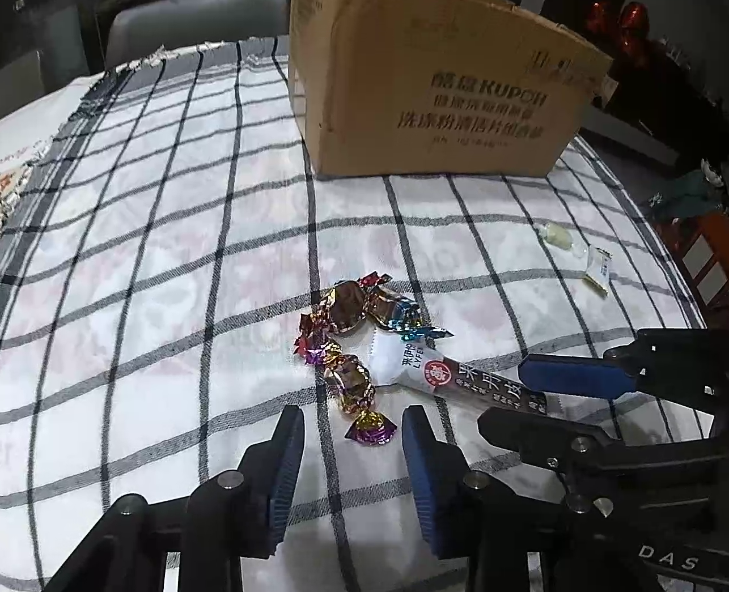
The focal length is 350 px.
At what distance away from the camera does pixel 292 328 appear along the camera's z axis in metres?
0.179

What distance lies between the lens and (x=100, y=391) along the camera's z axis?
0.463 ft

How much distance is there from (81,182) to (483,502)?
14.22 inches

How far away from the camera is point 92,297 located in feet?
0.556

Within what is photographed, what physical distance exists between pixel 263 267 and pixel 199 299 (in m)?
0.042

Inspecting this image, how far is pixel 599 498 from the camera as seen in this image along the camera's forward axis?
7.0 centimetres

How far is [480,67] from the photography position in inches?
7.25

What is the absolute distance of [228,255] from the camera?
7.83 inches

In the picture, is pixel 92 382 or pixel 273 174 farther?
pixel 273 174

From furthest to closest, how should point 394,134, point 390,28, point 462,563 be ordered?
point 394,134, point 390,28, point 462,563

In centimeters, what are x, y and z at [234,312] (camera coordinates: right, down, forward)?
(-7.0, 0.8, 17.9)

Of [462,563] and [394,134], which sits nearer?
[462,563]

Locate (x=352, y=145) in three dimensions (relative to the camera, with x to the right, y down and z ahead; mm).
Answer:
(-7, -104, 223)

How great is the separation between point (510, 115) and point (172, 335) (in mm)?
275

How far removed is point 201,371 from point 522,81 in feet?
0.911

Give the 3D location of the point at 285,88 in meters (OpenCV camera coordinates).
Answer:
(-0.087, -0.239, 0.340)

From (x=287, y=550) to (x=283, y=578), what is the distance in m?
0.014

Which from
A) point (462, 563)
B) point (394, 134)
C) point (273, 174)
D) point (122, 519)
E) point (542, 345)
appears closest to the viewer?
point (122, 519)

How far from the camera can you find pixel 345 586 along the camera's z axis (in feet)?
0.368

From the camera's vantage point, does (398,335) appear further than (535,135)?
No

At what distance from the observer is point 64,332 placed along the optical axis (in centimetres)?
15.4

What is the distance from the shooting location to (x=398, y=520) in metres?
0.132

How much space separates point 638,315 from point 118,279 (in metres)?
0.389
